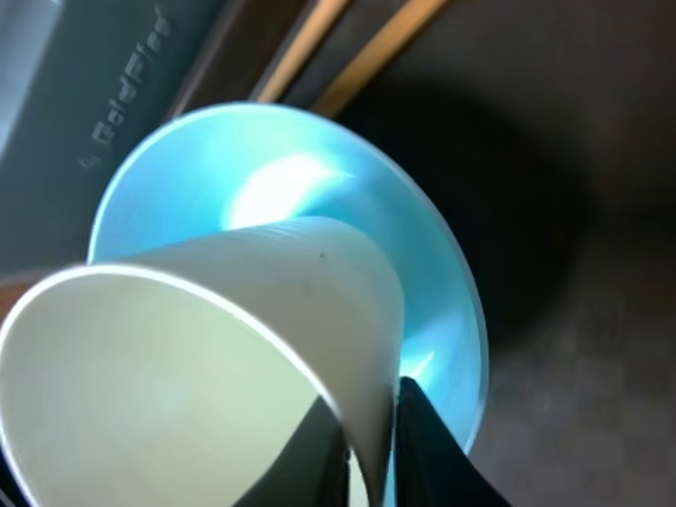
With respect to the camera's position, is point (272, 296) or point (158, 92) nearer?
point (272, 296)

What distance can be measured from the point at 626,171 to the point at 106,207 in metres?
0.145

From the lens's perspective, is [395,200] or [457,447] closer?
[457,447]

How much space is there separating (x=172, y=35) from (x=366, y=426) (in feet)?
0.422

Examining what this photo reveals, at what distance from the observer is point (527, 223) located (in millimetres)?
133

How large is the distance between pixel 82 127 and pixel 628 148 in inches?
6.34

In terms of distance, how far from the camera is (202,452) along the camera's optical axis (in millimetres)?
123

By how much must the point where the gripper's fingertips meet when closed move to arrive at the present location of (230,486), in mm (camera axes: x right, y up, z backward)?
(-33, -27, -27)

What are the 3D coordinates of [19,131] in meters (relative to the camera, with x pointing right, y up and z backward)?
(-0.090, 0.035, -0.133)

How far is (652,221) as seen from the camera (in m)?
0.120

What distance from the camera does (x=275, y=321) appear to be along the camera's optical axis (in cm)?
7.5

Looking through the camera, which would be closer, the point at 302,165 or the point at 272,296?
the point at 272,296

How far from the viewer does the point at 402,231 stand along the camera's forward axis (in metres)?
0.138

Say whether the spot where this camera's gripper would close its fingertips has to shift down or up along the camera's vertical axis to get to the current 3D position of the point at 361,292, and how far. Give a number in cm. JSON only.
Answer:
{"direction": "up", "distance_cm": 2.5}

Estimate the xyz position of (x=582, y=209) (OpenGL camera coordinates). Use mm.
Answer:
(70, 13, -127)

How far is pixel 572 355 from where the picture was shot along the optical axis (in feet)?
0.447

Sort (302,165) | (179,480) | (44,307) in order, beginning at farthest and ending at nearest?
(302,165), (179,480), (44,307)

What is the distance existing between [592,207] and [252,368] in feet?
0.353

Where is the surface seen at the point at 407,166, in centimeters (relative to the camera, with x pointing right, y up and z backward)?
(2.2, 2.7, -14.4)

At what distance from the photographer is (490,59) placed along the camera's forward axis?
0.418ft

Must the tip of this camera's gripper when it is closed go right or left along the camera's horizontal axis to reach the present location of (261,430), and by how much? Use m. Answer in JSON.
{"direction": "left", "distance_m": 0.027}

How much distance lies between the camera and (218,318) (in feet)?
0.430

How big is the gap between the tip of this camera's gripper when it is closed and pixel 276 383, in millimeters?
46

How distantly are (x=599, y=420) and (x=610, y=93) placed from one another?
0.318 ft

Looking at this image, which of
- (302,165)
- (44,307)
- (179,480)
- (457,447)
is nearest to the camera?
(457,447)

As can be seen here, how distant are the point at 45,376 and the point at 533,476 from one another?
0.145 meters

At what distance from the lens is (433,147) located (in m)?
0.139
